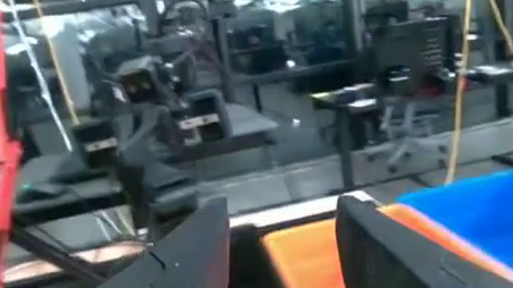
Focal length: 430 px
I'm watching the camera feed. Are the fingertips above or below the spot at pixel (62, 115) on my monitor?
In the photo, the fingertips are below the spot at pixel (62, 115).

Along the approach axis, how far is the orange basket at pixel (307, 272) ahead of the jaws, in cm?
About 18.7cm.

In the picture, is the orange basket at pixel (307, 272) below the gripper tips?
Yes.

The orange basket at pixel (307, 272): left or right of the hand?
From what I can see, right.

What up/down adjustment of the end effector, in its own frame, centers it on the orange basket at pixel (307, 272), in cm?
It's 16.1cm down in the gripper's frame.

